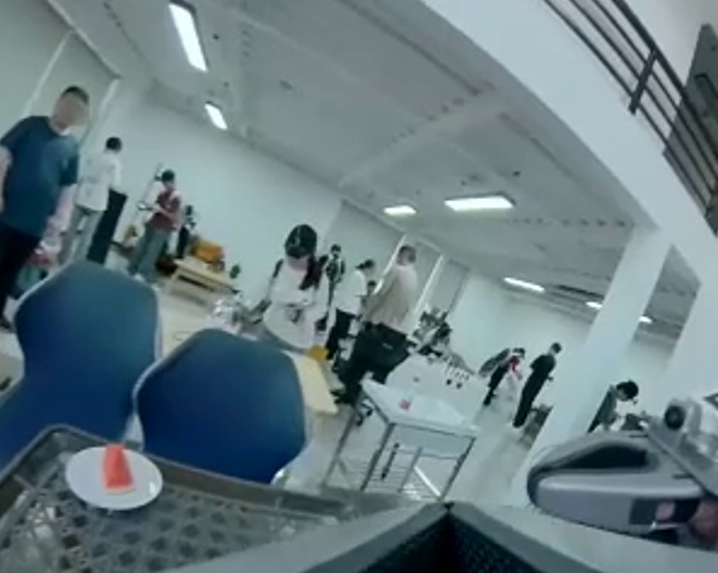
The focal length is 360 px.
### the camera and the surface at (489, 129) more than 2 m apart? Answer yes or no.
yes

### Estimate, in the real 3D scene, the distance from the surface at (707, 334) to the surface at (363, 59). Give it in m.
3.47 m

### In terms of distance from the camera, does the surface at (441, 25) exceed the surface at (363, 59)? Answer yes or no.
no

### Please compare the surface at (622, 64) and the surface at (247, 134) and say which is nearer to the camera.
the surface at (622, 64)

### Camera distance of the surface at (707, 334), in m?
2.09 m

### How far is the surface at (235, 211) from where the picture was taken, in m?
5.75 m

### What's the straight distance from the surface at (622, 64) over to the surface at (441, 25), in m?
1.46 m

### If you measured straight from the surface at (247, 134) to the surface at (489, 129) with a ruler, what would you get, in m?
4.13 m

